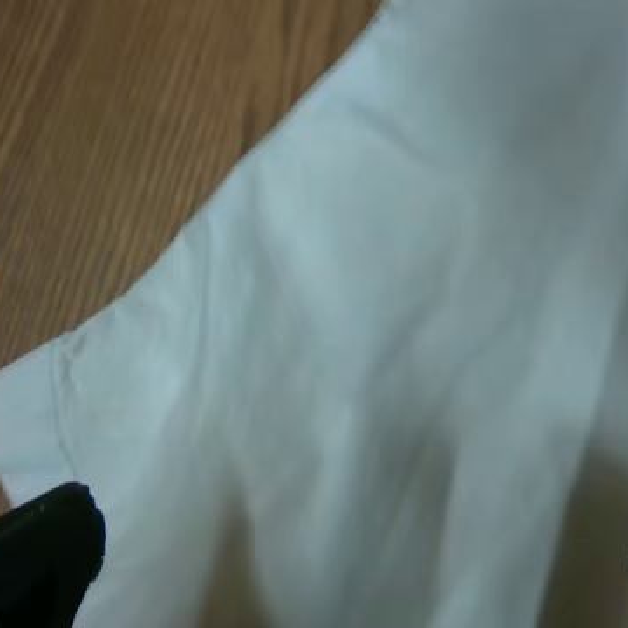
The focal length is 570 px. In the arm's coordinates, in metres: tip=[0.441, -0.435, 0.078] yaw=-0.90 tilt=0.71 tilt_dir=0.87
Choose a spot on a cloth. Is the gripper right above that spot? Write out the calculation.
Cloth: at (531, 299)
Spot straight below the gripper: (406, 489)
Offset right in the picture ≈ 0.039 m
Offset up in the picture ≈ 0.057 m
Picture right, in the arm's axes = (cos(yaw), sin(yaw)) = (cos(-0.90), sin(-0.90)) = (0.622, -0.783)
Picture up, in the arm's axes = (-sin(yaw), cos(yaw)) = (0.783, 0.622)
Move = offset right * picture right + offset up * picture up = 0.039 * (0.622, -0.783) + 0.057 * (0.783, 0.622) = (0.069, 0.005) m
Target = tip + move = (0.441, -0.435) + (0.069, 0.005) = (0.510, -0.430) m
Distance to move = sqrt(0.069^2 + 0.005^2) = 0.069 m
Lined up (within 0.02 m)? 0.069 >= 0.02, so no
